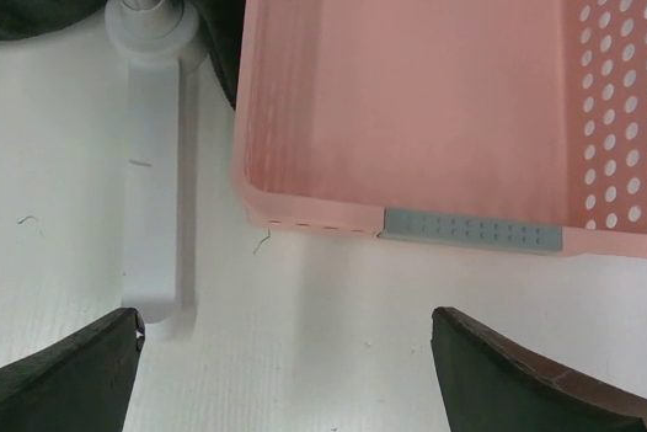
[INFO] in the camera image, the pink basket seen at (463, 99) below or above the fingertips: above
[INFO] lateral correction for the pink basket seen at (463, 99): right
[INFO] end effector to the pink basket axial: 0.200 m
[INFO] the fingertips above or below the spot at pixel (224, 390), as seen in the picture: above
